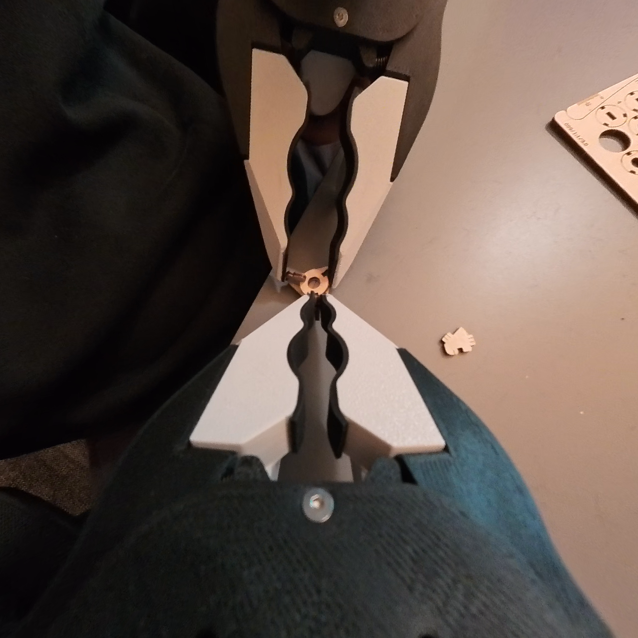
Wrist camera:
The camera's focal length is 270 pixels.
(1) In three-dimensional space, how far apart are the surface at [244, 144] and the surface at [25, 412]? Reply in plain English.
Solution: The Euclidean distance from the surface at [244, 144] to the surface at [25, 412] measures 181 mm.
(2) What's the camera depth reading for the surface at [548, 70]? Reply in plain English.
Solution: The surface at [548, 70] is at a depth of 192 mm.
(3) Quick sanity check: the surface at [213, 367] more than 50 mm out from the camera?
Solution: yep
(4) So how far is the surface at [213, 367] from the surface at [266, 105]? Reply in plain English.
Solution: The surface at [213, 367] and the surface at [266, 105] sit about 114 mm from each other.
(5) What distance separates the surface at [25, 412] from the camera? Reply in plain English.
Solution: The range from the camera to the surface at [25, 412] is 144 mm.
